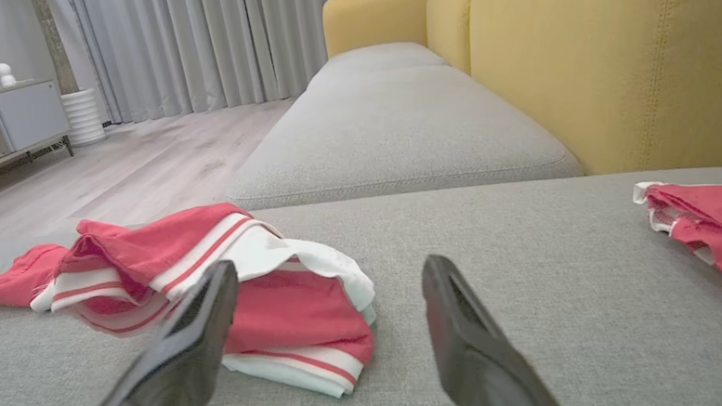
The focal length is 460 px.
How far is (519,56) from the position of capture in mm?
1020

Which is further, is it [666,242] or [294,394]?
[666,242]

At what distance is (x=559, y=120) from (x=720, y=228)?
56.2 cm

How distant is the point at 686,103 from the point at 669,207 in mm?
328

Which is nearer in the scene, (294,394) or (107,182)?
(294,394)

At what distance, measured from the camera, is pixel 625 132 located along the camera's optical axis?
0.626m

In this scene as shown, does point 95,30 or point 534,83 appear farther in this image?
point 95,30

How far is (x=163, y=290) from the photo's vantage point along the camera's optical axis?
0.250 m

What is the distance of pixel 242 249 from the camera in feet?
0.875

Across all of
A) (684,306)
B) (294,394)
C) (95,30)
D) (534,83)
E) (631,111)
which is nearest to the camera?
(294,394)

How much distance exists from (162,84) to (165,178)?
6.650ft

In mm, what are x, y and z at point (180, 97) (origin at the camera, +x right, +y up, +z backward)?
(-1492, 876, -3760)

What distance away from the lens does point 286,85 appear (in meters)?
3.724

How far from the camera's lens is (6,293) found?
0.350 m

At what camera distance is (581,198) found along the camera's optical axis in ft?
1.425

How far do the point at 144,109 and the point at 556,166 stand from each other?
12.533 ft

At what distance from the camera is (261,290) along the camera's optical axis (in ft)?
0.829

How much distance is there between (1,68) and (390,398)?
3.290 m

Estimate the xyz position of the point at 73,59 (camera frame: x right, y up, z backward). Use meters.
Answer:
(-2.238, 1.121, -3.473)

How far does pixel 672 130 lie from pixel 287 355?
0.566 m

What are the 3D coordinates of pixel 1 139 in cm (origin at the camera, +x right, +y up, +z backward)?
(-195.1, 34.9, -234.7)

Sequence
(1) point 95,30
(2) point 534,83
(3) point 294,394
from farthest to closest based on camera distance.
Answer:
(1) point 95,30 → (2) point 534,83 → (3) point 294,394

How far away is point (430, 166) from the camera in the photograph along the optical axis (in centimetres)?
68.2
